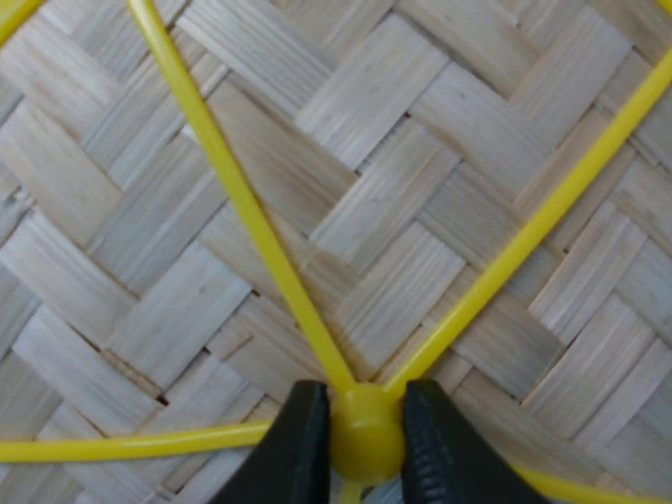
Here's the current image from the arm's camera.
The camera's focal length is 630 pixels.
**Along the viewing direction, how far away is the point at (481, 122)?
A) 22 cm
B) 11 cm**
B

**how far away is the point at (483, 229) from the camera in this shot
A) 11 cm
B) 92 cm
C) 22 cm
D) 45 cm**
A

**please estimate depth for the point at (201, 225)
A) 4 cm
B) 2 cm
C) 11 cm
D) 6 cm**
C

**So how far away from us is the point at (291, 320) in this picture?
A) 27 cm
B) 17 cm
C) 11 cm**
C

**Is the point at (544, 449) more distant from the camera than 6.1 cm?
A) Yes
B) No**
A

